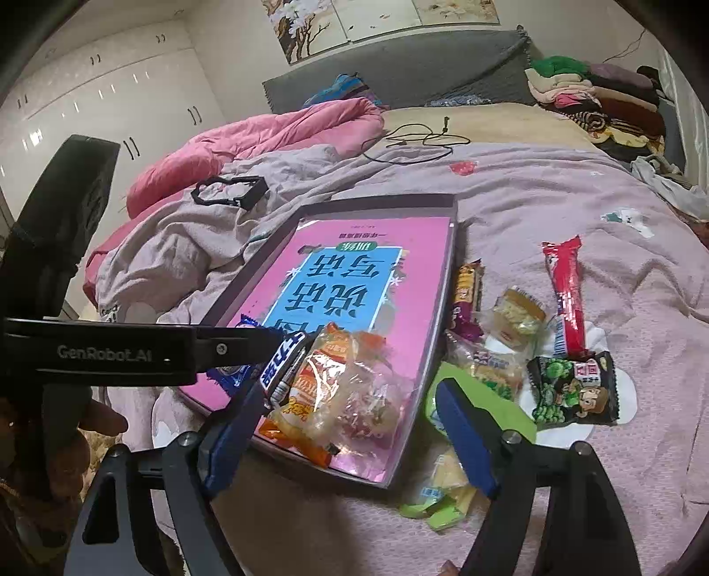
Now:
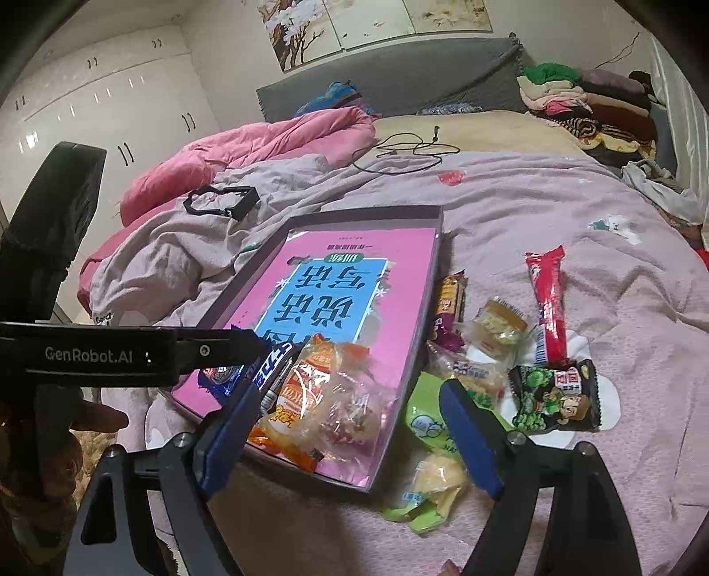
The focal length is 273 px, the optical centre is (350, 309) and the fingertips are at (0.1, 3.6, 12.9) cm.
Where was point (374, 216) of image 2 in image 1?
[386, 204]
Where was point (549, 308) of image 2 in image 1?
[568, 298]
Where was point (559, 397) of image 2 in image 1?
[579, 389]
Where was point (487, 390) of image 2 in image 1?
[507, 381]
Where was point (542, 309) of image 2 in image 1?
[561, 299]
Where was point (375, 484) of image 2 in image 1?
[394, 478]
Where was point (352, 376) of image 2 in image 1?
[369, 366]
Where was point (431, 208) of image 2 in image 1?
[444, 197]
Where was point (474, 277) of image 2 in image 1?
[490, 266]
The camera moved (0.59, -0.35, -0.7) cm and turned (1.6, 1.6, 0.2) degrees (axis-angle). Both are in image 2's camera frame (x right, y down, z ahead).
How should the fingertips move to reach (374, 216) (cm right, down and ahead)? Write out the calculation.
Match in image 1: (386, 204)
Lens distortion: small
Corrected for the turn = (386, 204) rotated by (-1.6, -1.6, -0.2) degrees = (378, 213)
Shift in x = 378 − 374 = 4 px, too small to triangulate
Depth by eye ≈ 34.1 cm
Right of the camera ≈ 3.1 cm
Down from the camera ≈ -12.2 cm
Offset = (right, down, depth) − fingertips = (3.1, -12.2, 34.1) − (0.1, 3.6, 12.9) = (3.0, -15.8, 21.2) cm
Would closing now pinch that exact spot? no
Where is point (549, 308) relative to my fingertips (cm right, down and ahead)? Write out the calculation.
Match in image 1: (568, 298)
Lens distortion: too large to triangulate
Depth by eye ≈ 16.0 cm
Right of the camera ≈ 14.5 cm
Down from the camera ≈ -0.1 cm
Offset = (right, down, depth) − fingertips = (14.5, -0.1, 16.0) − (0.1, 3.6, 12.9) = (14.4, -3.7, 3.1) cm
Would closing now pinch that exact spot? no
